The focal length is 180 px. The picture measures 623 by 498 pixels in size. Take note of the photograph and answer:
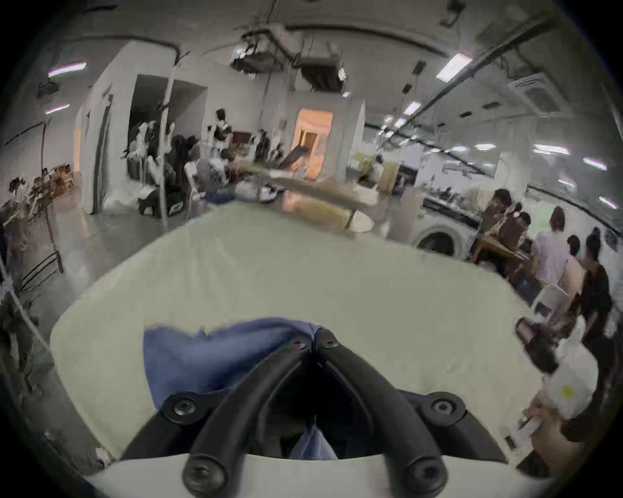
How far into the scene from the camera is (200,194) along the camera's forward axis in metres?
1.53

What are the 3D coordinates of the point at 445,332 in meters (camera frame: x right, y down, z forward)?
(0.396, 0.246, 0.418)

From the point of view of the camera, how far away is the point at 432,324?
0.45 metres

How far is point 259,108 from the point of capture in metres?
4.47

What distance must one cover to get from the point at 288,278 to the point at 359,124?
251.04 inches

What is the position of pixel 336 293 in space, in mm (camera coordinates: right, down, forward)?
(70, 123, 504)

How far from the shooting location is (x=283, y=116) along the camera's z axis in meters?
4.88

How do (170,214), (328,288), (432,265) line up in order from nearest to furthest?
1. (328,288)
2. (432,265)
3. (170,214)

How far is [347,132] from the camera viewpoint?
504.9cm

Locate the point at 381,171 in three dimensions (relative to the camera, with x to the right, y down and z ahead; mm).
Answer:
(2217, -2495, 5269)

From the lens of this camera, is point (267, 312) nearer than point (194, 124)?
Yes

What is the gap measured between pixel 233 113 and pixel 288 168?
4490mm

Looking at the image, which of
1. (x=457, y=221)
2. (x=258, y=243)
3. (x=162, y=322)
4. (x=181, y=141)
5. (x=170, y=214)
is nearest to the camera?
(x=162, y=322)

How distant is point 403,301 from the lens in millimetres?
524

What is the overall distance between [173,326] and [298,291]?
31.6 cm

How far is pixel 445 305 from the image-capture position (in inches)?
21.06

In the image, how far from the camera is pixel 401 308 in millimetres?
491

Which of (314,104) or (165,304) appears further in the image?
(314,104)

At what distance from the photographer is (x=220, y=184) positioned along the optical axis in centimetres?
168.3

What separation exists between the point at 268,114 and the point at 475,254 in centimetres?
602.4

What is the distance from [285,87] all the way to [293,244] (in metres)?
6.16

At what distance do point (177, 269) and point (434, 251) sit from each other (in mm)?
1600
